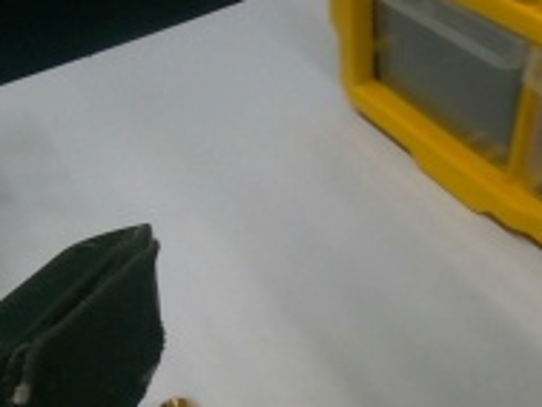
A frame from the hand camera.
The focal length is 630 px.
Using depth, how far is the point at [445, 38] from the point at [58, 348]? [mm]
approximately 278 millimeters
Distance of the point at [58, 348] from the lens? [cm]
approximately 6.9 centimeters
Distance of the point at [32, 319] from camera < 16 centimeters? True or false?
true
